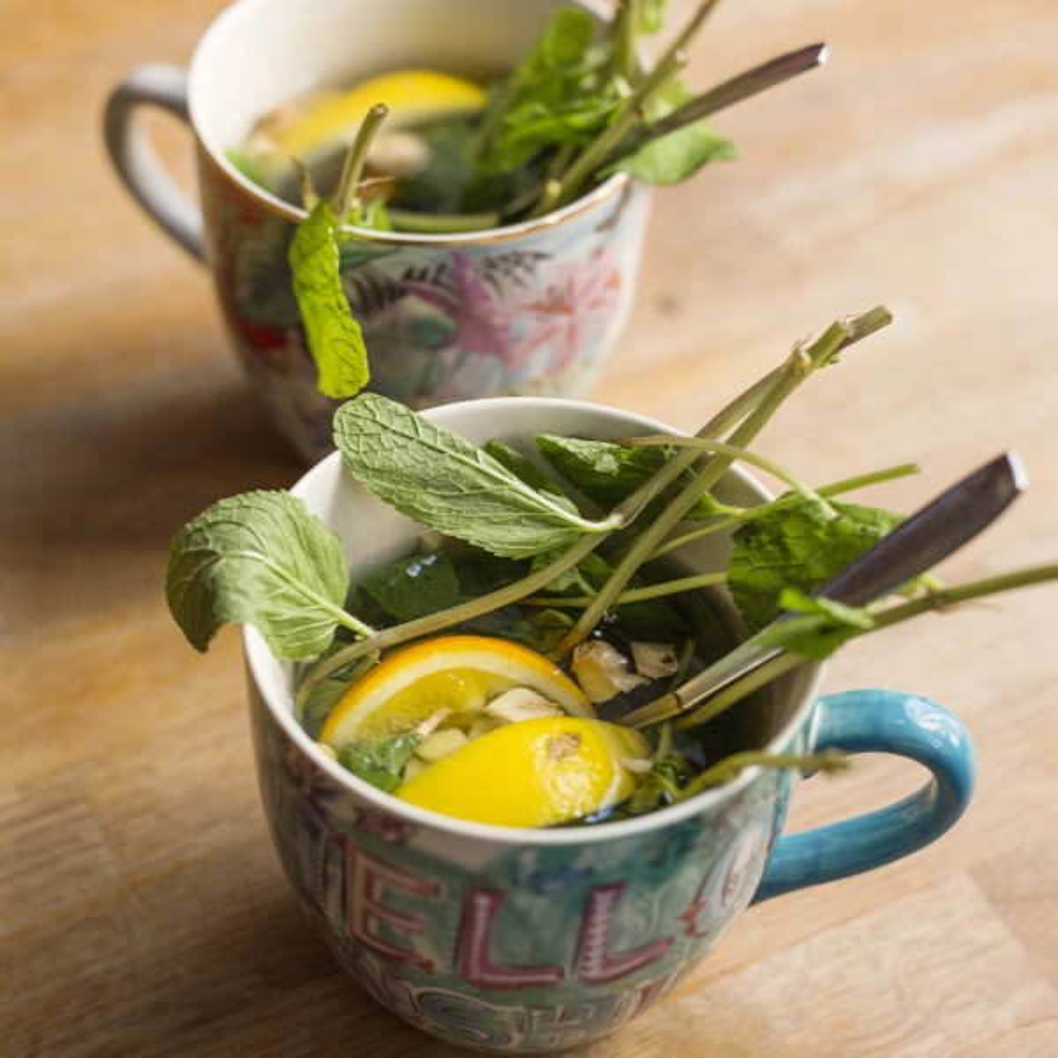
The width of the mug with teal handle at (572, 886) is 11.5cm.
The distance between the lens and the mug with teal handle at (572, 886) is 33.8cm.
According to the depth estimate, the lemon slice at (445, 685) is 38.2cm from the camera.
